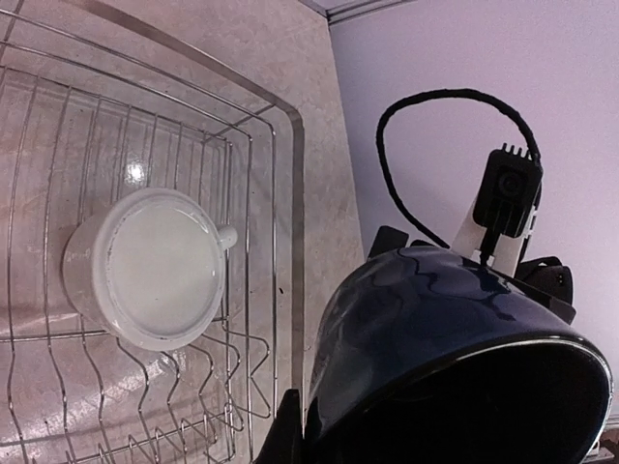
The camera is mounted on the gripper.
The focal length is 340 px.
Out of the rack at x=280, y=194 and the cream mug at x=150, y=271, which one is the farther away?

the rack

the camera and point x=226, y=14 more than 700 millimeters apart? True or false?

false

Which one's nearer, point x=354, y=115 or point x=30, y=291?

point x=30, y=291

distance the rack at x=280, y=194 and the cream mug at x=150, y=271
(in mm)

310 millimeters

From the camera's point of view, which is nearer: point x=107, y=396 or point x=244, y=294?

point x=107, y=396

Depth to point x=162, y=91, please. (in mm)

312 millimeters

How much is the distance from point x=354, y=115 to point x=107, y=396? (in mm)

705 millimeters

